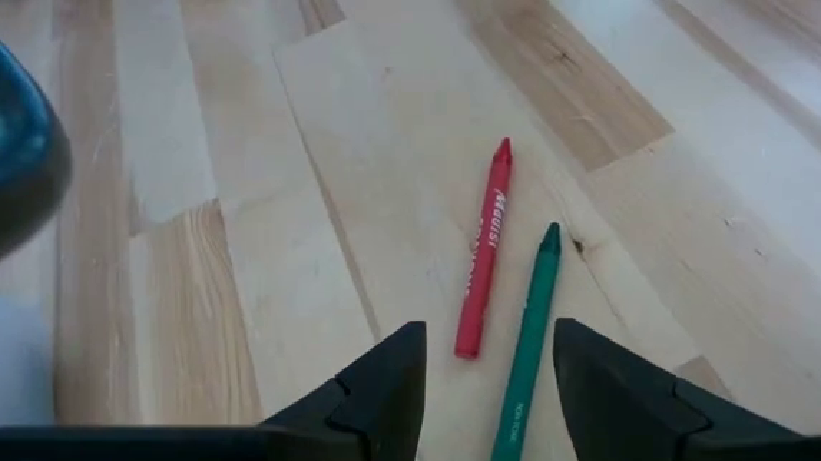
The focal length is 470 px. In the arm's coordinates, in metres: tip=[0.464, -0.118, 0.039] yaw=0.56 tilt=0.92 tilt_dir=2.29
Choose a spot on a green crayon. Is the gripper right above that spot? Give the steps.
Green crayon: at (526, 360)
Spot straight below the gripper: (508, 387)
Gap right in the picture: about 0.006 m
Gap up in the picture: about 0.008 m
Picture right, in the arm's axes = (cos(yaw), sin(yaw)) = (cos(0.56), sin(0.56)) = (0.847, 0.531)
Picture up, in the arm's axes = (-sin(yaw), cos(yaw)) = (-0.531, 0.847)
Move = gap right * picture right + gap up * picture up = 0.006 * (0.847, 0.531) + 0.008 * (-0.531, 0.847) = (0.001, 0.010) m
New position = tip + move = (0.464, -0.118) + (0.001, 0.010) = (0.465, -0.108) m
Distance to move = sqrt(0.001^2 + 0.010^2) = 0.010 m
Lined up (within 0.02 m)? 0.010 < 0.02, so yes
